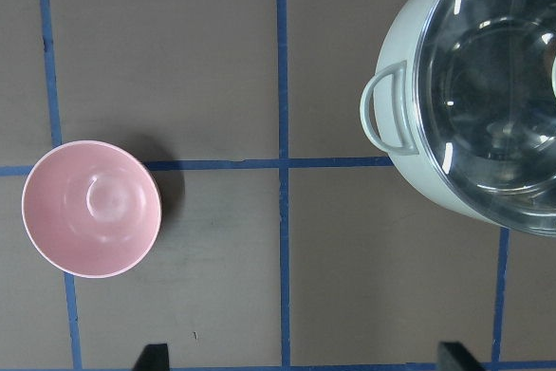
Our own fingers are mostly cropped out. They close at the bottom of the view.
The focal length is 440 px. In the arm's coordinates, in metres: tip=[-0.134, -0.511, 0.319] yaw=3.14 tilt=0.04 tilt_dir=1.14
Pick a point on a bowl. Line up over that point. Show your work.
Bowl: at (91, 209)
Where the gripper would land: (282, 207)
Offset right in the picture ≈ -0.205 m
Offset up in the picture ≈ 0.003 m
Picture right, in the arm's axes = (cos(yaw), sin(yaw)) = (cos(3.14), sin(3.14)) = (-1.000, 0.002)
Picture up, in the arm's axes = (-sin(yaw), cos(yaw)) = (-0.002, -1.000)
Move = offset right · picture right + offset up · picture up = -0.205 · (-1.000, 0.002) + 0.003 · (-0.002, -1.000) = (0.205, -0.003) m
Goal = tip + move = (-0.134, -0.511) + (0.205, -0.003) = (0.071, -0.514) m
Distance to move = √(0.205² + (-0.003)²) = 0.205 m
Lined up already (within 0.02 m)? 0.205 ≥ 0.02, so no
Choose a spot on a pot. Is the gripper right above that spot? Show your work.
Pot: at (467, 87)
Where the gripper would land: (282, 207)
Offset right in the picture ≈ 0.171 m
Offset up in the picture ≈ 0.119 m
Picture right, in the arm's axes = (cos(yaw), sin(yaw)) = (cos(3.14), sin(3.14)) = (-1.000, 0.002)
Picture up, in the arm's axes = (-sin(yaw), cos(yaw)) = (-0.002, -1.000)
Move = offset right · picture right + offset up · picture up = 0.171 · (-1.000, 0.002) + 0.119 · (-0.002, -1.000) = (-0.171, -0.119) m
Goal = tip + move = (-0.134, -0.511) + (-0.171, -0.119) = (-0.305, -0.630) m
Distance to move = √((-0.171)² + (-0.119)²) = 0.208 m
Lined up (within 0.02 m)? 0.208 ≥ 0.02, so no
